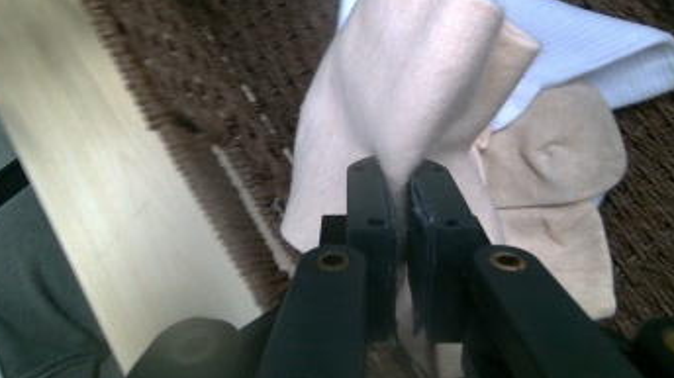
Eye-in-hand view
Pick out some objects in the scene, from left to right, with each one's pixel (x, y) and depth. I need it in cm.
beige sock: [569, 147]; 21.0 cm
beige sock: [569, 241]; 21.4 cm

